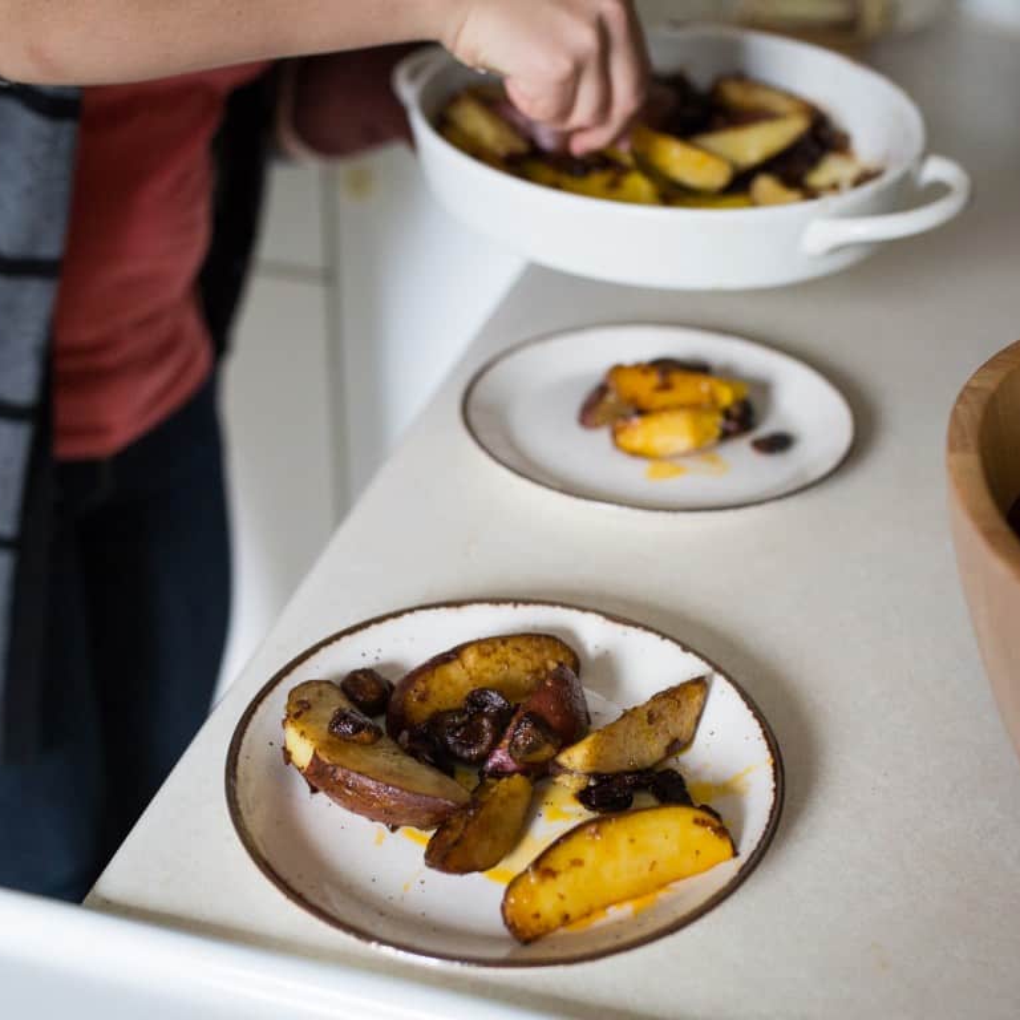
**What size is the white serving dish at (704, 229) along its longest edge?**
The true length of the white serving dish at (704, 229), not its pixel size, is 29 cm.

**camera to the white serving dish at (704, 229) distance pls**
The white serving dish at (704, 229) is at a depth of 111 cm.

**Tell me the width of the roasted potato wedge at (612, 866) in the real world.**
The roasted potato wedge at (612, 866) is approximately 3 cm in width.

**Estimate the actual length of the roasted potato wedge at (612, 866).**
The length of the roasted potato wedge at (612, 866) is about 9 cm.

